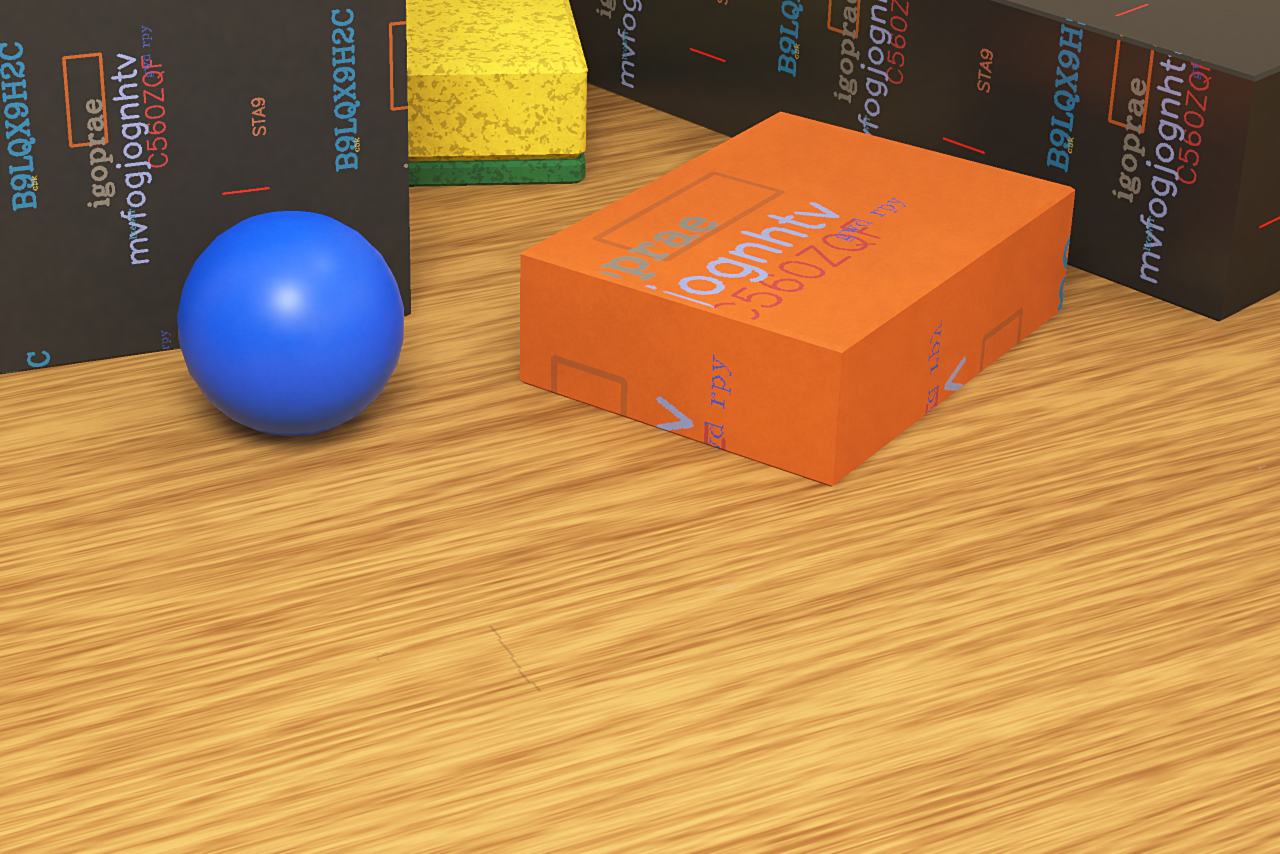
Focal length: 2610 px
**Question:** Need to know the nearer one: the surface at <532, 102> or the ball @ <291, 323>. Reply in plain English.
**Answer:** For the surface at <532, 102> versus the ball @ <291, 323>, closer to the camera is the ball @ <291, 323>.

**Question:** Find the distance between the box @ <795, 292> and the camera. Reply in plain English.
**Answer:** The distance between the lens and the box @ <795, 292> is 49.8 cm.

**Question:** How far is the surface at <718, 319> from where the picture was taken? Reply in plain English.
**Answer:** Relative to the camera, the surface at <718, 319> sits at a depth of 49.0 cm.

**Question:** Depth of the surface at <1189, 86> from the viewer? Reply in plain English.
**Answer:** The camera sees the surface at <1189, 86> at a depth of 54.5 cm.

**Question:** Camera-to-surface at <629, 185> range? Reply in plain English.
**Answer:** The surface at <629, 185> lies at roughly 61.9 cm from the camera.

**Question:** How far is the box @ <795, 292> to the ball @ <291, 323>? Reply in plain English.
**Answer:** The direct distance between the box @ <795, 292> and the ball @ <291, 323> works out to 9.6 cm.

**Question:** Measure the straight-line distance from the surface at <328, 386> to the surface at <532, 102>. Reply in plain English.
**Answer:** From the surface at <328, 386> to the surface at <532, 102> it is 14.5 cm.

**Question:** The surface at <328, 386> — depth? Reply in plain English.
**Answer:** The estimated depth of the surface at <328, 386> from the camera is 48.3 cm.

